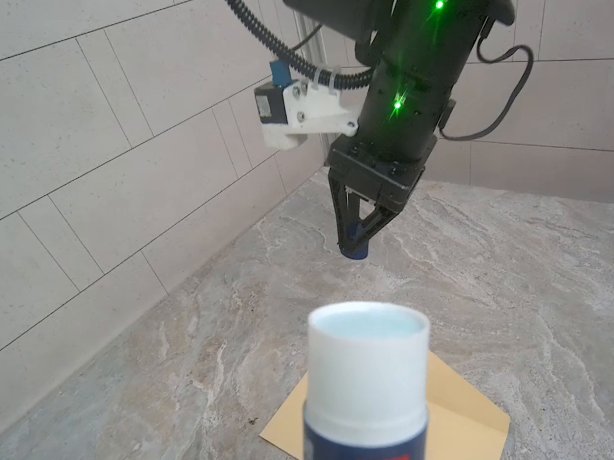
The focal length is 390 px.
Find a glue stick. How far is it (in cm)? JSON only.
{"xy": [369, 340], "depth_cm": 6.2}
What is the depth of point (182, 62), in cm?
58.4
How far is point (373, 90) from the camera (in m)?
0.273
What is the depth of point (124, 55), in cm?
52.3
